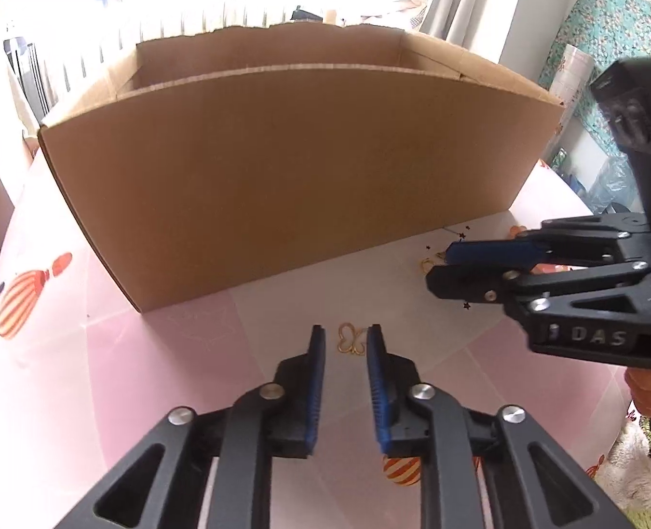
The depth of pixel x=447, y=219 is 195 mm.
distance from pixel x=126, y=239 to pixel x=157, y=272 is roughly 26 mm
The distance from the camera to pixel x=126, y=239 comes out to 102 mm.
